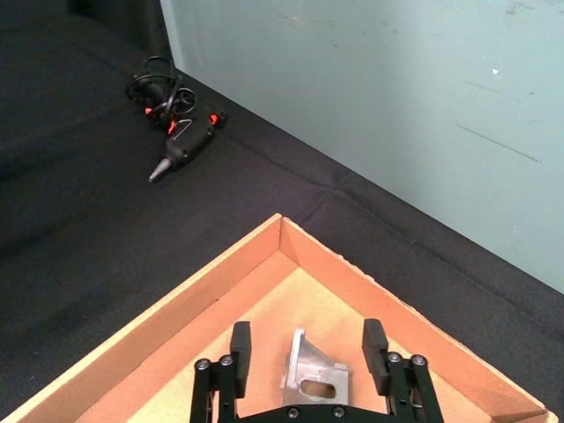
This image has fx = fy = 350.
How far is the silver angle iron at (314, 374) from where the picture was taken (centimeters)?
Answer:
20.9 centimetres.
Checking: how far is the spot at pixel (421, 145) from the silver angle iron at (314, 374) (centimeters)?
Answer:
48.8 centimetres.
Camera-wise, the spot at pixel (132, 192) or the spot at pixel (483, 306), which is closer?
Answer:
The spot at pixel (483, 306).
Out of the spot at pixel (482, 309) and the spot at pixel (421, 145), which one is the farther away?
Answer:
The spot at pixel (421, 145).
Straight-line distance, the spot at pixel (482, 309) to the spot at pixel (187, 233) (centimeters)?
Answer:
24.2 centimetres.
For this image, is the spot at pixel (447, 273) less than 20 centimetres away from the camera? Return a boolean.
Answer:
False
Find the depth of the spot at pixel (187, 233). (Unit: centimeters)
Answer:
29.3 centimetres.
